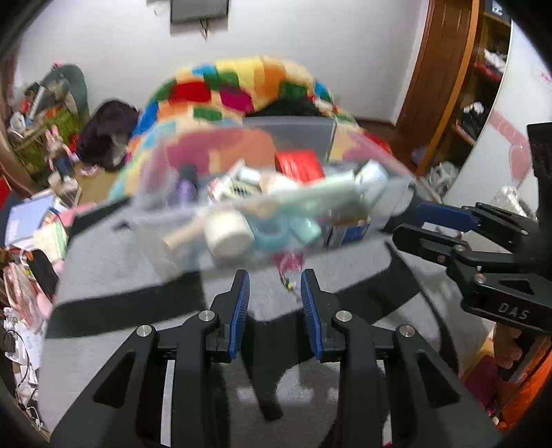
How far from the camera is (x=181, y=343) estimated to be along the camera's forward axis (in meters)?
0.060

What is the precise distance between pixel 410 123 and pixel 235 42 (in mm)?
1881

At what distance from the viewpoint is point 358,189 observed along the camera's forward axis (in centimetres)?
16.5

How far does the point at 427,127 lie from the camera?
5.077 ft

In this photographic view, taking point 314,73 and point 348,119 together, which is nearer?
point 348,119

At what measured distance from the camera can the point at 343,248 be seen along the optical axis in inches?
8.06

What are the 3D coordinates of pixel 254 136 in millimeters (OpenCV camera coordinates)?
(-29, -112, 259)

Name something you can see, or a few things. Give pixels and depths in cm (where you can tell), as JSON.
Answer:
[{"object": "clear plastic box", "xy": [262, 207]}, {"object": "purple tube", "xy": [186, 186], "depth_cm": 21.9}, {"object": "white tape roll", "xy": [228, 234], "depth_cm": 15.3}, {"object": "red packet", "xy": [298, 165], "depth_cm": 26.4}]

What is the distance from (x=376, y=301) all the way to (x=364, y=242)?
70mm

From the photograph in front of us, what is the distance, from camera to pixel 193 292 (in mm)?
159

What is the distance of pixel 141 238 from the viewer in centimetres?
12.3

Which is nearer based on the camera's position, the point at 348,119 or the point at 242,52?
the point at 348,119

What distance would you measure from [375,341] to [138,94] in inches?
72.76

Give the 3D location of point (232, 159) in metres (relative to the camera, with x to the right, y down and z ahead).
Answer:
(-0.059, -0.085, 0.272)

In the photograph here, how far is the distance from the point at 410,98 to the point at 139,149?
2420mm

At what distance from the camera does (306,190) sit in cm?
14.7

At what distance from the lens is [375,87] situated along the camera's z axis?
1.678 metres

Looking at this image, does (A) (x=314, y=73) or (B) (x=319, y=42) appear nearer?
(B) (x=319, y=42)
